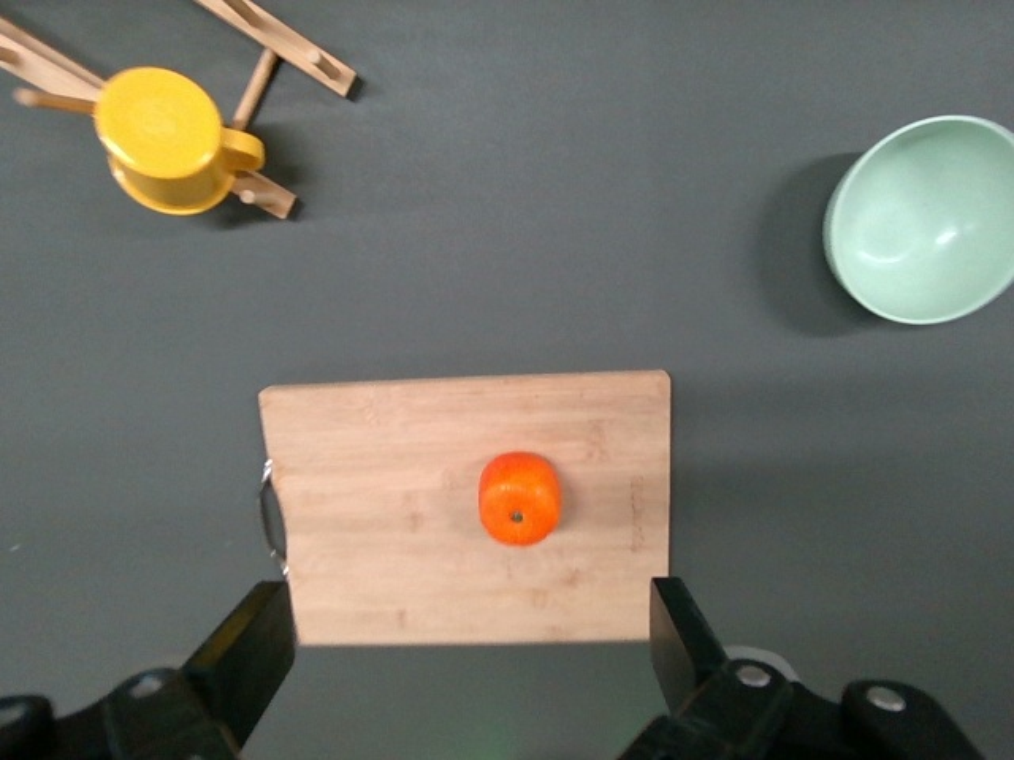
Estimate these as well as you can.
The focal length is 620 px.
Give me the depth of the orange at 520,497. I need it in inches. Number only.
17.6
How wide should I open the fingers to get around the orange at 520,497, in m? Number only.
0.061
